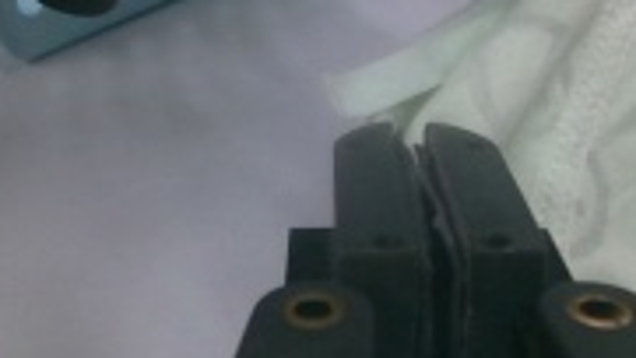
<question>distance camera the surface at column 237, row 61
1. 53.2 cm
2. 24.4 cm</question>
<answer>2.</answer>
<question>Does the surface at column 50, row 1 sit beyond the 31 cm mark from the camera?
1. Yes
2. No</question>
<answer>2.</answer>
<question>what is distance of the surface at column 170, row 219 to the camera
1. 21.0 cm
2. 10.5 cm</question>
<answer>1.</answer>
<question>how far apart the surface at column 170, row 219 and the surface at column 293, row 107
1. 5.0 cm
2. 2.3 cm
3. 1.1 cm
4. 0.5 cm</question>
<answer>1.</answer>
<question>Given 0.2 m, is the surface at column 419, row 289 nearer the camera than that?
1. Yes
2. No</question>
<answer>1.</answer>
